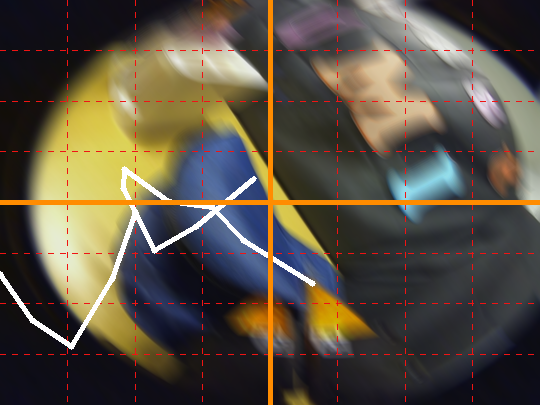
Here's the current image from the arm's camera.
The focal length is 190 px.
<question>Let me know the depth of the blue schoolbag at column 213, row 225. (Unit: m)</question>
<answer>0.100</answer>
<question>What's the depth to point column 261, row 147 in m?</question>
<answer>0.582</answer>
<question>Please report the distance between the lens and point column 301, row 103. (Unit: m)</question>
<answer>0.483</answer>
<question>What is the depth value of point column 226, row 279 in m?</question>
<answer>0.096</answer>
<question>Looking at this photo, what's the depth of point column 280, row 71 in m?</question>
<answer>0.459</answer>
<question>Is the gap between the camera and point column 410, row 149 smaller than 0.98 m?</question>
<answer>yes</answer>
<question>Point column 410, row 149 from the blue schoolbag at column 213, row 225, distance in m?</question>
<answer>0.599</answer>
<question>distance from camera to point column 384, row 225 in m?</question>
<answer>0.535</answer>
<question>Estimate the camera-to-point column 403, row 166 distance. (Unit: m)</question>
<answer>0.447</answer>
